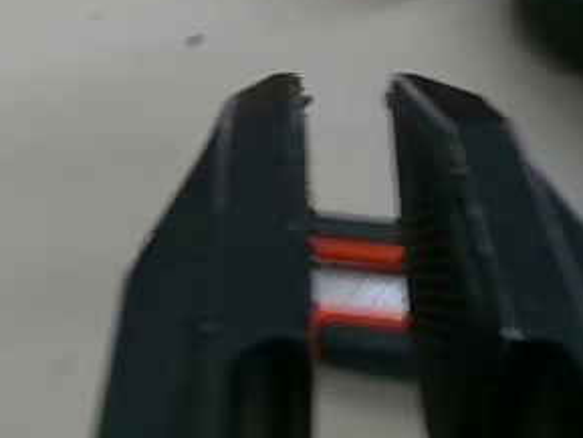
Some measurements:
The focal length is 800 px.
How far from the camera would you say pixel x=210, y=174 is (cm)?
7.3 cm
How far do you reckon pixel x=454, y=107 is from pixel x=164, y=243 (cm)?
3.2 cm
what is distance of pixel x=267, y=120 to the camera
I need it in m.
0.078 m
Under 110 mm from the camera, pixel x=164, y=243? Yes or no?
yes
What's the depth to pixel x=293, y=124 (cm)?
7.7 cm
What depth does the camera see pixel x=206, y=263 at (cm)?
6.5 cm
